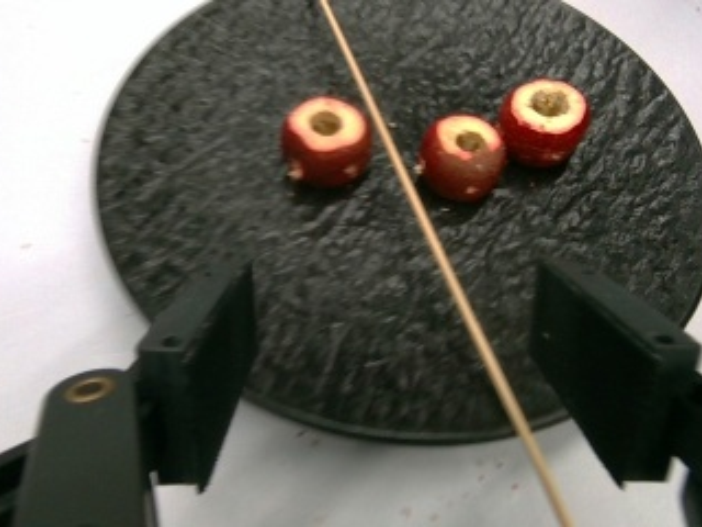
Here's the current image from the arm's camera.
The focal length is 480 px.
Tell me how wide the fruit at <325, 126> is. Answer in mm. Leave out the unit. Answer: 30
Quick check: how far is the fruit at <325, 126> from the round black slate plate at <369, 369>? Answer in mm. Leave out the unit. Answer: 84
